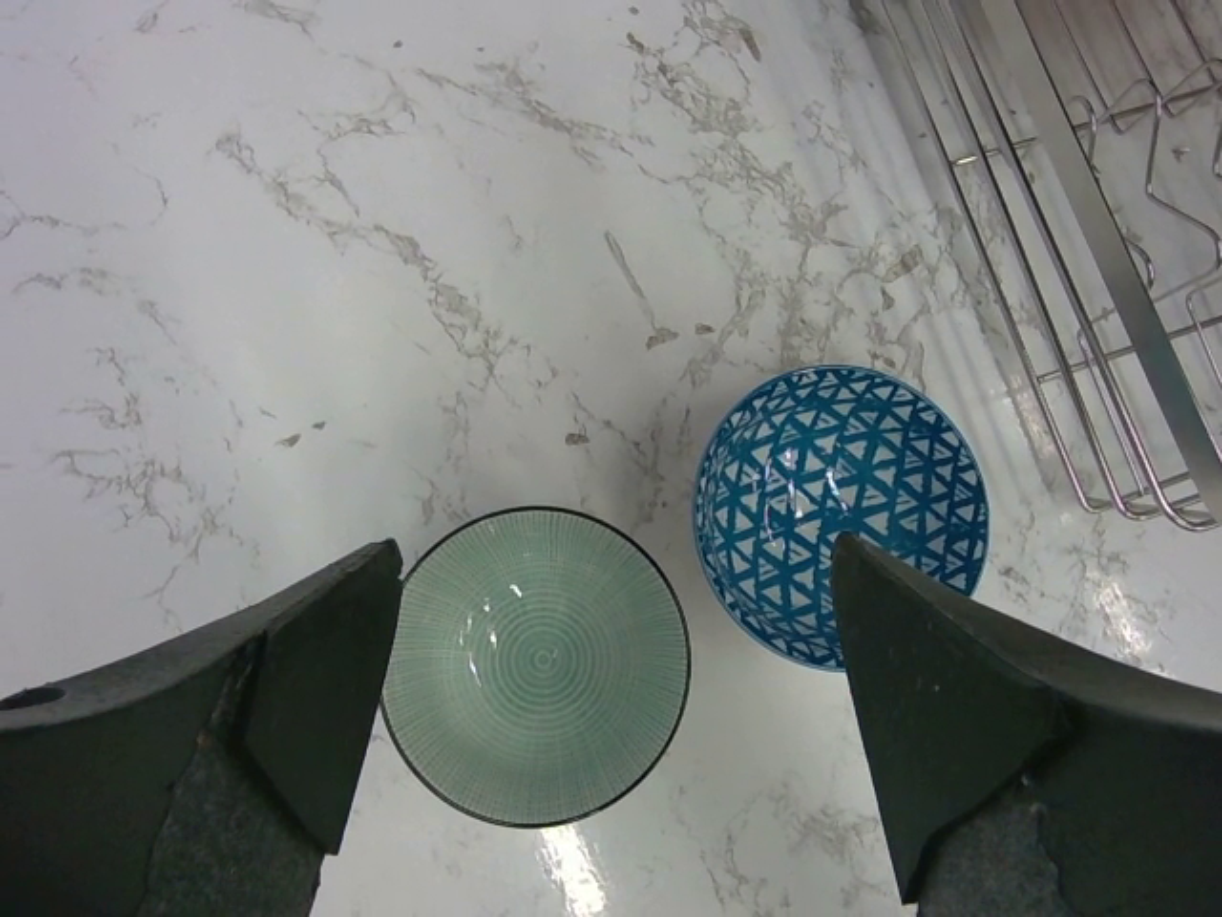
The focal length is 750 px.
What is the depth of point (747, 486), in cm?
32.8
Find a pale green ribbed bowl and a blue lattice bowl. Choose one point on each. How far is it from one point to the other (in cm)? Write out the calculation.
Pale green ribbed bowl: at (537, 692), depth: about 30.8 cm
Blue lattice bowl: at (833, 449), depth: about 33.2 cm
Difference across the image: about 16.3 cm
Depth difference = 33.2 - 30.8 = 2.4 cm
Distance = sqrt(difference across the image^2 + depth difference^2) = sqrt(16.3^2 + 2.4^2) = 16.5 cm
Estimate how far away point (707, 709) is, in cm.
32.8
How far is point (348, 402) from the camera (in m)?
0.34
